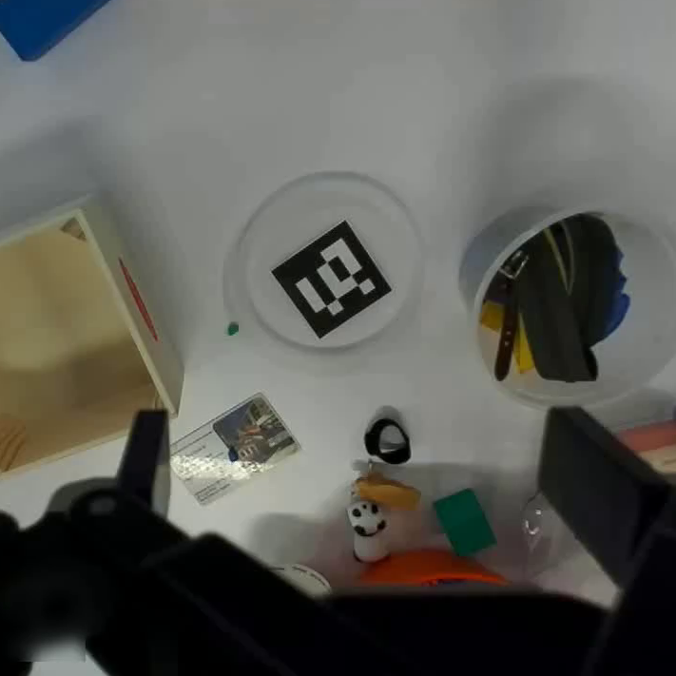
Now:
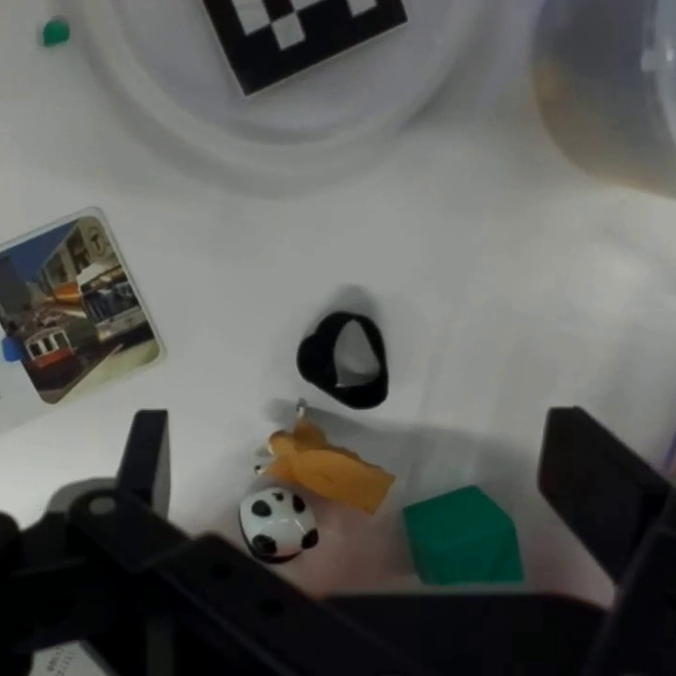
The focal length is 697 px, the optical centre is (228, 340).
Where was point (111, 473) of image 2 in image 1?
[284, 501]
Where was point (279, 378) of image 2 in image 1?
[357, 452]
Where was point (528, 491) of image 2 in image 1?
[503, 488]
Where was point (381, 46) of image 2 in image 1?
[379, 304]
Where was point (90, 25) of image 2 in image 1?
[245, 323]
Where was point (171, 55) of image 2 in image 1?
[283, 328]
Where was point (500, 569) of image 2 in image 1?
[483, 535]
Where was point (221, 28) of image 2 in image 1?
[303, 312]
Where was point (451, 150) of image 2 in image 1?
[424, 340]
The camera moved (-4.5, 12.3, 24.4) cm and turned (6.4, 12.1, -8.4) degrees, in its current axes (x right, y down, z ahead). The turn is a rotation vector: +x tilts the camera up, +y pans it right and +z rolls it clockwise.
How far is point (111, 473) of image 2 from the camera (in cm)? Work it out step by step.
In image 1: (284, 501)
Lens distortion: small
Corrected for the turn = (284, 501) rotated by (-6.4, -12.1, 8.4) degrees = (105, 583)
Parallax in y = 583 - 473 = 110 px
Pixels from centre = 583 - 340 = 243 px
Depth = (focal length · move down - pixels from centre · move ahead) / parallax = (697 · 12.3 - 243 · 24.4) / 110 = (8573.1 - 5929.2) / 110 = 2643.9 / 110 = 24.0 cm
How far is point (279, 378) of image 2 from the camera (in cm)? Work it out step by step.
In image 1: (357, 452)
Lens distortion: small
Corrected for the turn = (357, 452) rotated by (-6.4, -12.1, 8.4) degrees = (186, 539)
Parallax in y = 539 - 378 = 161 px
Pixels from centre = 539 - 340 = 199 px
Depth = (focal length · move down - pixels from centre · move ahead) / parallax = (697 · 12.3 - 199 · 24.4) / 161 = (8573.1 - 4855.6) / 161 = 3717.5 / 161 = 23.1 cm
